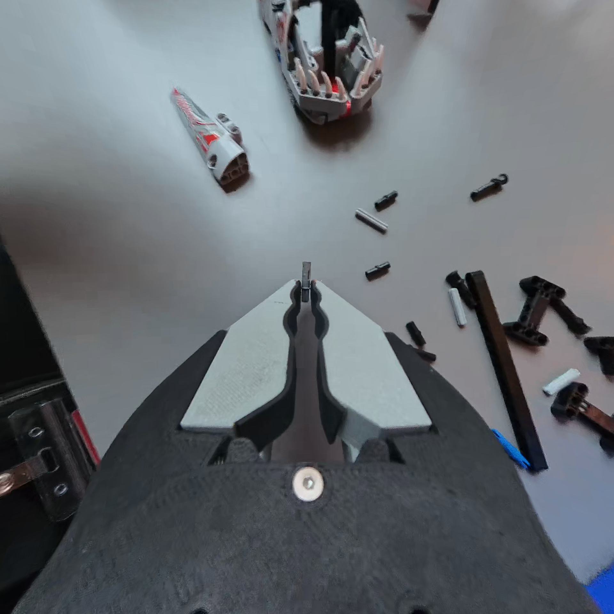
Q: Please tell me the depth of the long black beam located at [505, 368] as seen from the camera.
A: The camera sees the long black beam located at [505, 368] at a depth of 0.152 m.
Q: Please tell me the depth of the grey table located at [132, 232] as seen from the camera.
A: The camera sees the grey table located at [132, 232] at a depth of 0.172 m.
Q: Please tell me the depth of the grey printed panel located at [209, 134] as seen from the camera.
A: The camera sees the grey printed panel located at [209, 134] at a depth of 0.169 m.
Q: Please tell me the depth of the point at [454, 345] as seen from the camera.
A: The camera sees the point at [454, 345] at a depth of 0.161 m.
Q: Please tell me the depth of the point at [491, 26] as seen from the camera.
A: The camera sees the point at [491, 26] at a depth of 0.196 m.
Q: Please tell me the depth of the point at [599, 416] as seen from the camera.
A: The camera sees the point at [599, 416] at a depth of 0.147 m.
